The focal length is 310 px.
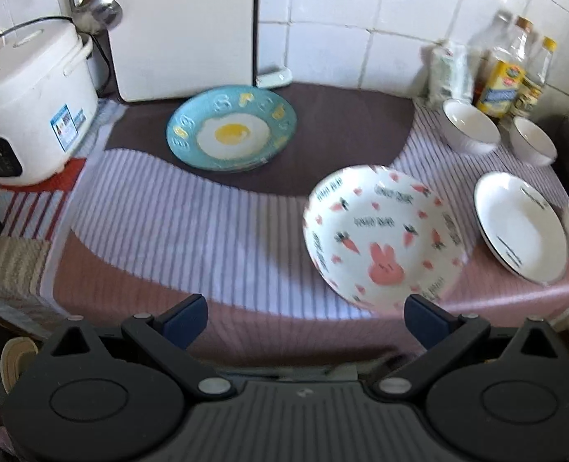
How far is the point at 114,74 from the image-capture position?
0.508 metres

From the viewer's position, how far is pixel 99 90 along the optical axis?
52.2 cm

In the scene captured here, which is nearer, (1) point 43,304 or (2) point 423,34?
(1) point 43,304

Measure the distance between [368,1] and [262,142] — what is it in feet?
1.046

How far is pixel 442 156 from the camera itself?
1.539ft

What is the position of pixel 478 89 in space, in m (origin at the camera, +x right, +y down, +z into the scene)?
(0.402, -0.298, 0.505)

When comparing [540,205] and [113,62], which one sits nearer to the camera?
[540,205]

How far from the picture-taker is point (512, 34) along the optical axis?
37.9 cm

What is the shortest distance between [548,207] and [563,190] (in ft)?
0.560

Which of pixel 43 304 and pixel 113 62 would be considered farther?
pixel 113 62

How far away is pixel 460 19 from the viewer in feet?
1.332

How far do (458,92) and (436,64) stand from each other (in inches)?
2.89

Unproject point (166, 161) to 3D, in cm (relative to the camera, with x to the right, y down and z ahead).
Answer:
(-17.9, -10.4, 43.6)

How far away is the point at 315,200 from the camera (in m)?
0.367

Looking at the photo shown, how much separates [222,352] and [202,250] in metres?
0.158

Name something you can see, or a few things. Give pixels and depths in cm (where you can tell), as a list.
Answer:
- white rice cooker (26, 111)
- pink bunny plate (386, 236): 36.9 cm
- striped cloth (167, 226): 37.7 cm
- blue egg plate (232, 128): 46.8 cm
- white plate (520, 227): 38.9 cm

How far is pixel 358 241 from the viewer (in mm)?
365

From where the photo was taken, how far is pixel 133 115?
0.496 meters
